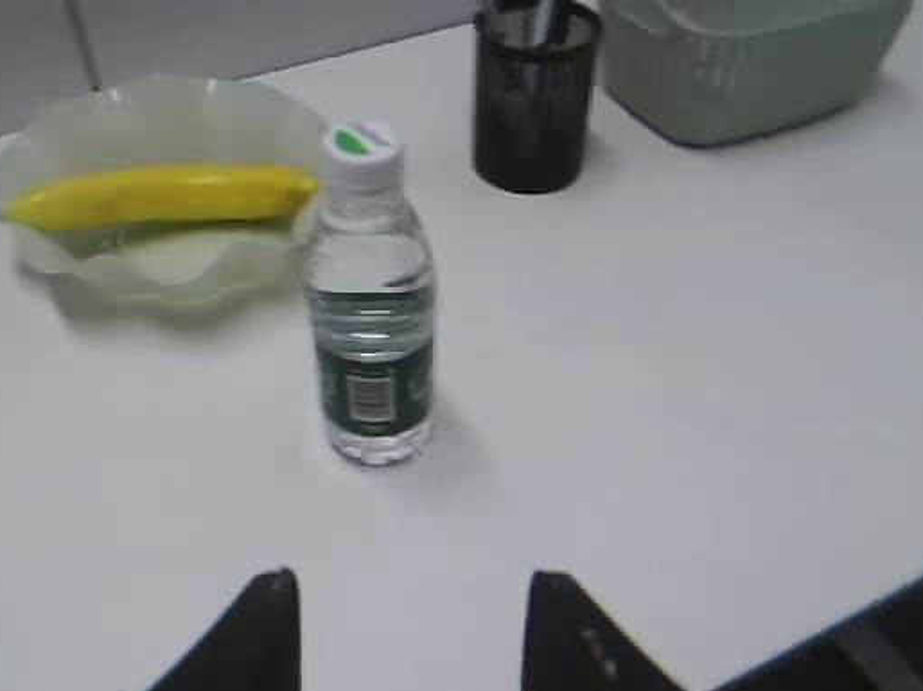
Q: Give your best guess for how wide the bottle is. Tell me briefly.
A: My estimate is 5.6 centimetres.
